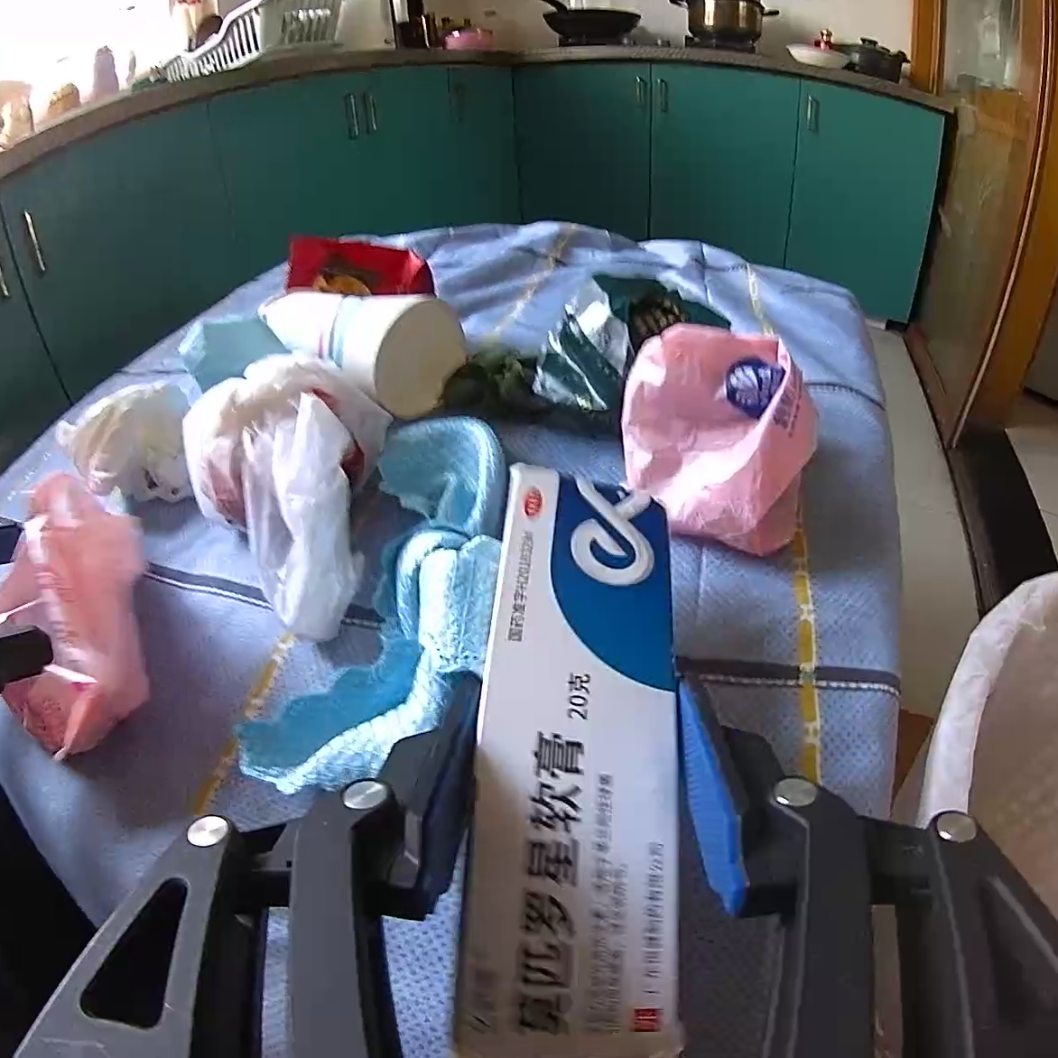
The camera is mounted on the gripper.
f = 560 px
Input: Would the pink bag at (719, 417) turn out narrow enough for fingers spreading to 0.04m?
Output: no
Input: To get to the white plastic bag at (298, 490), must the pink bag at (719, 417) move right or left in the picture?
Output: left
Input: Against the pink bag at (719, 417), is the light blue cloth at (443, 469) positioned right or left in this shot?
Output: left
